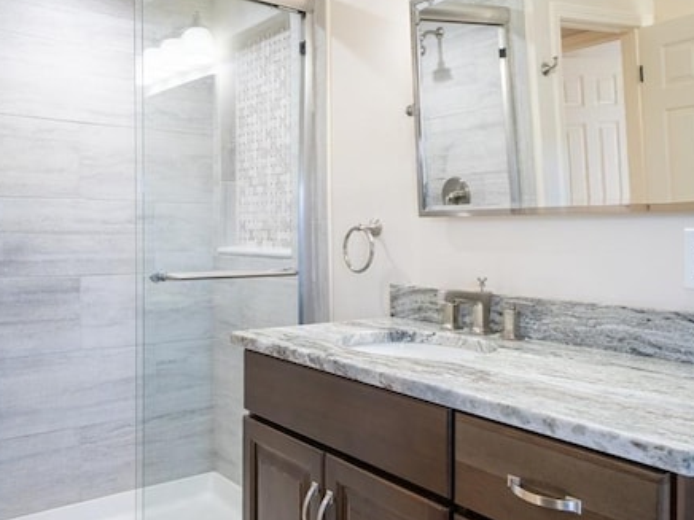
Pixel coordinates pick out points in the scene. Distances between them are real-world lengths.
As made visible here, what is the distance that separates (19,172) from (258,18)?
1.10 m

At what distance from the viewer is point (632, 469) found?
797mm

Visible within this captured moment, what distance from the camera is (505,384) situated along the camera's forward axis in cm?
109

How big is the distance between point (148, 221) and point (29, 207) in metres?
0.73

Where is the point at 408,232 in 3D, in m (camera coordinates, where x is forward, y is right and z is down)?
(1.97, 0.19, -0.08)

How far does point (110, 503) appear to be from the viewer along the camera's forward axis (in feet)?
9.20

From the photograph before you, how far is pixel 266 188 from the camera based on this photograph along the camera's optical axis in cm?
234

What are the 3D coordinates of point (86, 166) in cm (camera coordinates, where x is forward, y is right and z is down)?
(272, -105, -38)

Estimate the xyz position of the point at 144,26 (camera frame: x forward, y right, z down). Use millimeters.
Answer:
(2113, -641, -743)

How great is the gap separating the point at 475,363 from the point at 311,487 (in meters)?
0.43

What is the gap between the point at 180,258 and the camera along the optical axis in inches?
86.6

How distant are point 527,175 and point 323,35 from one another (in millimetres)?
1082

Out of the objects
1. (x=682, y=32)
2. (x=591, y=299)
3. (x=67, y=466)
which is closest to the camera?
(x=682, y=32)

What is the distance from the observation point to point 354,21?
85.0 inches

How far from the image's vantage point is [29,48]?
260cm

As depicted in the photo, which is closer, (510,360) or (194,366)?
(510,360)

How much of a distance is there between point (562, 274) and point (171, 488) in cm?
150

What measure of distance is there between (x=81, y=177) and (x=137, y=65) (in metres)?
0.74

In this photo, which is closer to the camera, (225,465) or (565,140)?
(565,140)

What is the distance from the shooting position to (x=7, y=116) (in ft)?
8.39

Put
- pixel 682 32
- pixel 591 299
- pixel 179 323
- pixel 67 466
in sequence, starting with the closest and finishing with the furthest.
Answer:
pixel 682 32, pixel 591 299, pixel 179 323, pixel 67 466

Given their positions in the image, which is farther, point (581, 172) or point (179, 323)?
point (179, 323)

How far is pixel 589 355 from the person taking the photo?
1.34m
